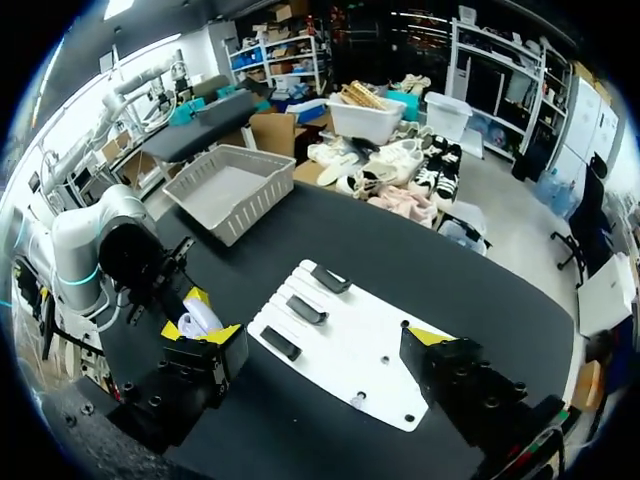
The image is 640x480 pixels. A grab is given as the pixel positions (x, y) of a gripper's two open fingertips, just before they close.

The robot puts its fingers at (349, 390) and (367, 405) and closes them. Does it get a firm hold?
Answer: Yes

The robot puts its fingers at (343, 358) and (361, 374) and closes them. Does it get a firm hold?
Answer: No

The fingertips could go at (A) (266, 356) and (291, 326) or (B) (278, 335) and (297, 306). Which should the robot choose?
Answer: A

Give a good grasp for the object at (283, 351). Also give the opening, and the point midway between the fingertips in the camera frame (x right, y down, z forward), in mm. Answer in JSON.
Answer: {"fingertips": [[275, 356], [292, 334]], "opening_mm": 42, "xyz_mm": [-58, 135, 278]}

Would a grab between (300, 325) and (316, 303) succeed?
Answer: Yes

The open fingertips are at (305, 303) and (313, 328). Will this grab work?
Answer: No

